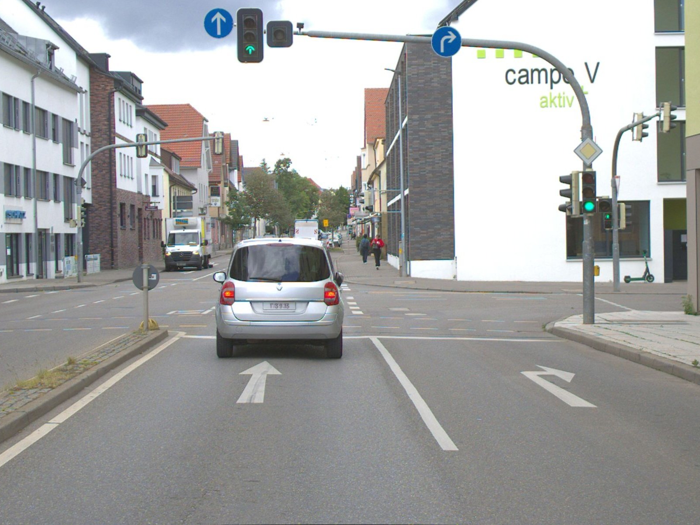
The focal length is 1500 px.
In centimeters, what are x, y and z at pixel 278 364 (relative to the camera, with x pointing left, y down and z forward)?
(88, 123, 1830)

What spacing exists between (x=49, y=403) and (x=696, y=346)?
10.8 m

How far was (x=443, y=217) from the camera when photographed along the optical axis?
193 feet

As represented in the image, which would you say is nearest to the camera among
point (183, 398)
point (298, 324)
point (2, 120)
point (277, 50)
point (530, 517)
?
point (530, 517)

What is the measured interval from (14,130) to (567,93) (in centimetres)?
2167

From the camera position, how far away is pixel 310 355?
19.9 meters

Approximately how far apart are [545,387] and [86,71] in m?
62.9

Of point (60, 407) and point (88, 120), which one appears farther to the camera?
point (88, 120)

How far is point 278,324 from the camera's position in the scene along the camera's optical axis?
60.9 ft

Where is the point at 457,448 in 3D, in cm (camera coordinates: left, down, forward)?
(-79, 136, 1101)

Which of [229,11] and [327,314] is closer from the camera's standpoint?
[327,314]

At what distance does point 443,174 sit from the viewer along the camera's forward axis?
193 feet

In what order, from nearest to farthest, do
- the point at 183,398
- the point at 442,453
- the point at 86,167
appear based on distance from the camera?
the point at 442,453
the point at 183,398
the point at 86,167

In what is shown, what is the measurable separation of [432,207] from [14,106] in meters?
16.9

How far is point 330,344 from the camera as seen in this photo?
63.2 ft

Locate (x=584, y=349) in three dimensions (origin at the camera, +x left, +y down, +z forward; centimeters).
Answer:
(-340, 125, 2181)

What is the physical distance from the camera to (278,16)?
2885 cm

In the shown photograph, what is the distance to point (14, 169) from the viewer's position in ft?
192

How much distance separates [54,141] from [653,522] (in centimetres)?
6048

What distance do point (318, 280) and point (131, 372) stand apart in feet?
10.0

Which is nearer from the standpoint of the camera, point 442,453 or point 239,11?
point 442,453

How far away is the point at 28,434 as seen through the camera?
11.6 meters

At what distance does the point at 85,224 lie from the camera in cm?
7357
